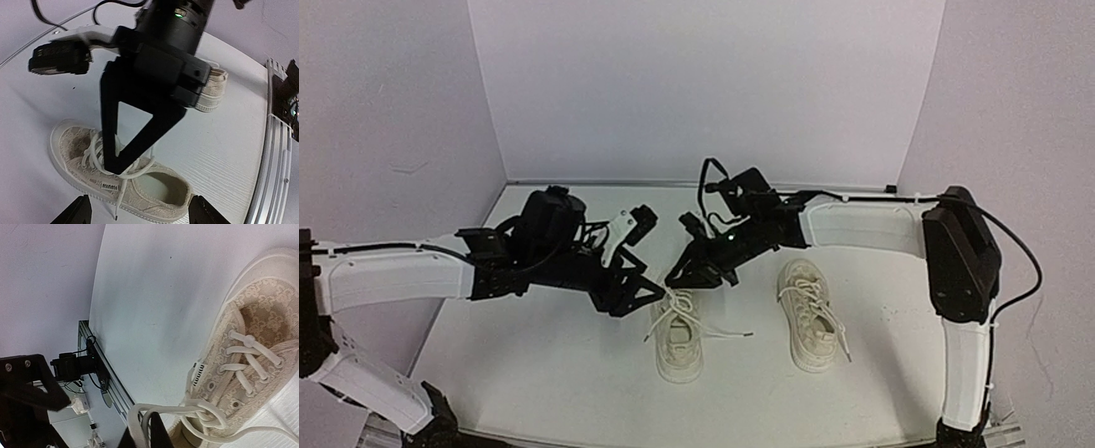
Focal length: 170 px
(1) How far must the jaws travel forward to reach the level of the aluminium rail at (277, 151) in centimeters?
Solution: Around 19 centimeters to go.
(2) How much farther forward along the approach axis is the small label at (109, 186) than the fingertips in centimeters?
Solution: Looks like 8 centimeters.
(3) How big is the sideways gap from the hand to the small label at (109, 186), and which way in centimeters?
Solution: Best guess: 4 centimeters left.
